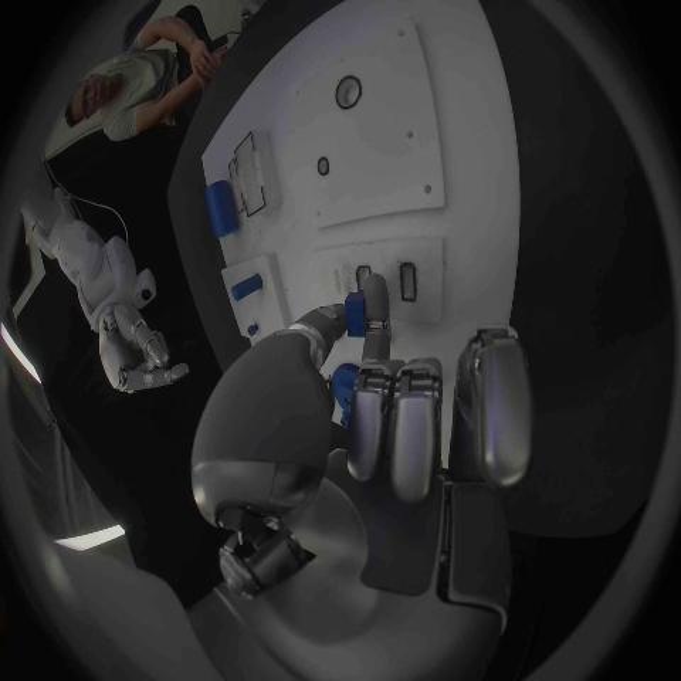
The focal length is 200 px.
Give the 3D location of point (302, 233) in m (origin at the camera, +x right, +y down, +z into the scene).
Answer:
(-0.040, -0.086, 0.178)

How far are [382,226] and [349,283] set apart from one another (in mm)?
47

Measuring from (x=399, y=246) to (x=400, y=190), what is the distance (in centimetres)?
3.1

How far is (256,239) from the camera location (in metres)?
0.22

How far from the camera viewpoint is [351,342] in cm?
20.3

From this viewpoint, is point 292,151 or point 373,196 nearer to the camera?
point 373,196

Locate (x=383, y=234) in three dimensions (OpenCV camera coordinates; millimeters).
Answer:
(31, -65, 137)

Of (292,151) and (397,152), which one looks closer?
(397,152)

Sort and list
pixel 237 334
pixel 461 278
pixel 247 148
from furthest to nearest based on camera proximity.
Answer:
pixel 237 334
pixel 247 148
pixel 461 278

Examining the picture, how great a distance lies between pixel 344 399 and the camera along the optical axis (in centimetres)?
21.7

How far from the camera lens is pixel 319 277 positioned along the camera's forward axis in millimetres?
178

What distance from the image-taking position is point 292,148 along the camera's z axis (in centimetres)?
14.2

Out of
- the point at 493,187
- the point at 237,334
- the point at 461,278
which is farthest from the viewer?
the point at 237,334

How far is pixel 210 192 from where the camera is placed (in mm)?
185

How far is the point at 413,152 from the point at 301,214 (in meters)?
0.11

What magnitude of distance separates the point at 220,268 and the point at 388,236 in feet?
1.09

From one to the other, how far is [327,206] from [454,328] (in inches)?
5.05

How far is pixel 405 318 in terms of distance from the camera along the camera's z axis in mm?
147

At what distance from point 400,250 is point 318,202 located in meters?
0.08

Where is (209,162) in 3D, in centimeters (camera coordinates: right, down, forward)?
(-21.3, -22.8, 21.0)

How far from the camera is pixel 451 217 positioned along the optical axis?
106 millimetres

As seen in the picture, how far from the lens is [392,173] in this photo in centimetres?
10.7

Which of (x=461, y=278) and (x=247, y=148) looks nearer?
(x=461, y=278)
